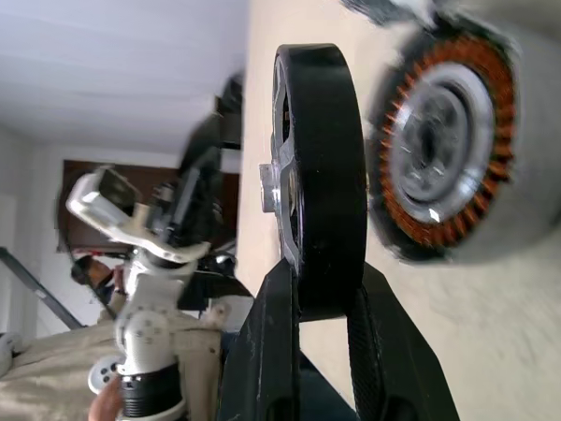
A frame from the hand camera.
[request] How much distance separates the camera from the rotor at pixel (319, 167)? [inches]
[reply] ~2.9 in.
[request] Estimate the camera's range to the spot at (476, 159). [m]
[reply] ~0.122 m.
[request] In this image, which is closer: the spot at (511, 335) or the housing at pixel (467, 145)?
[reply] The housing at pixel (467, 145).
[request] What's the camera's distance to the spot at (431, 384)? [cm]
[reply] ~6.3 cm.
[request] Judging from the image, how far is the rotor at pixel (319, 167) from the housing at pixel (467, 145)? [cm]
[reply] ~7.8 cm.
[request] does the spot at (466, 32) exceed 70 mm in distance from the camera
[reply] Yes.
